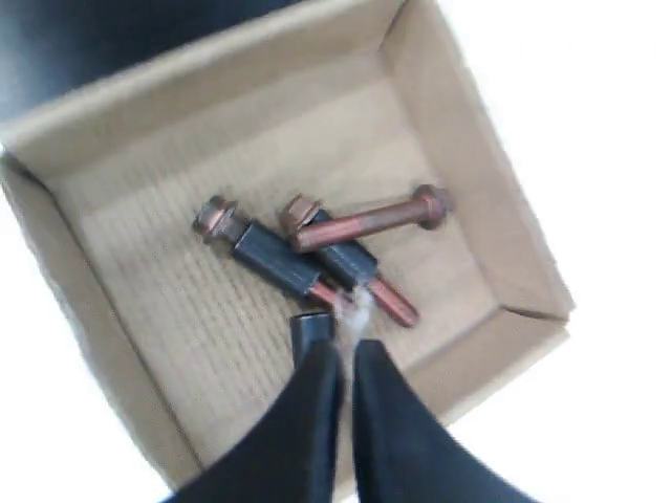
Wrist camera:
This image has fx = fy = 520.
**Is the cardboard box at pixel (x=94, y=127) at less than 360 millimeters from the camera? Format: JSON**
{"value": true}

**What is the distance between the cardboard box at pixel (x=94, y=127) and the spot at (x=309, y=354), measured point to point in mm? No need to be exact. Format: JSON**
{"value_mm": 114}

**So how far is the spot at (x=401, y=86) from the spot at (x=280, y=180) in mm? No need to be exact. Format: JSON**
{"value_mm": 66}

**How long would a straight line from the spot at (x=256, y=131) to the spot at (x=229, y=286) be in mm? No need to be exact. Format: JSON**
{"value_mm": 63}

